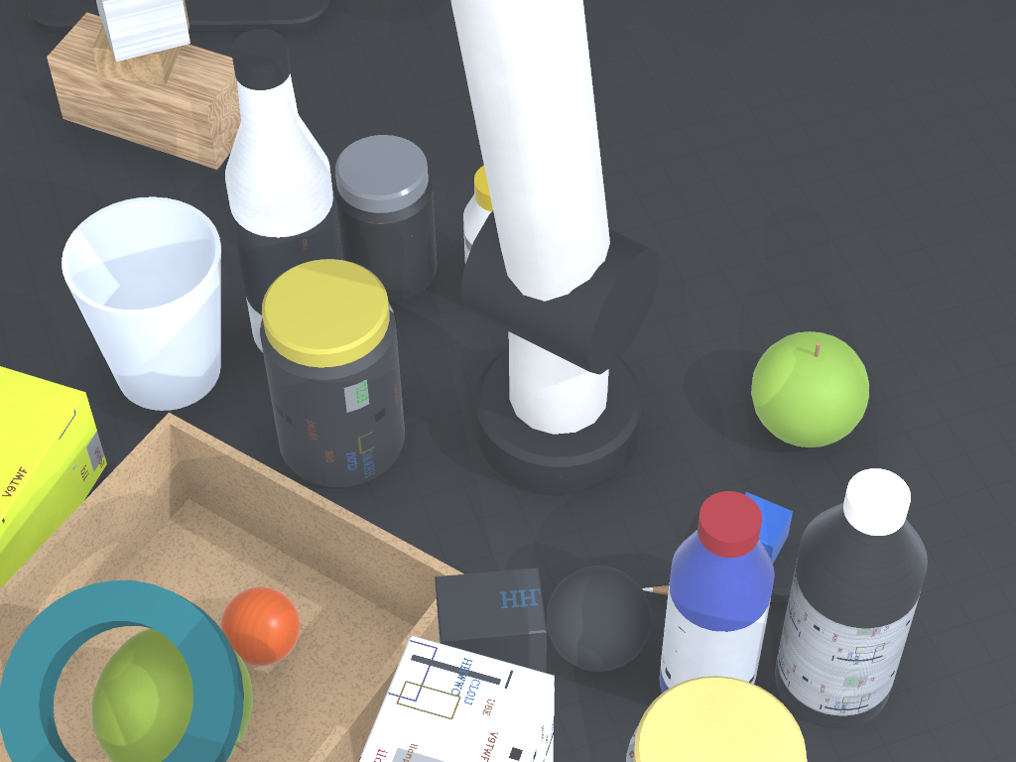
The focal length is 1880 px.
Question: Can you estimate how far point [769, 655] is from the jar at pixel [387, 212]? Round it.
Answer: ~35 centimeters

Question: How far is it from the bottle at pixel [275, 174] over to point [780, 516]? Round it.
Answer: About 34 centimeters apart.

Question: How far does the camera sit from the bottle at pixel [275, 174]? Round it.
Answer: About 105 centimeters from the camera.

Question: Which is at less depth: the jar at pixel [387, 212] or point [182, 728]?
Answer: Point [182, 728] is nearer the lens.

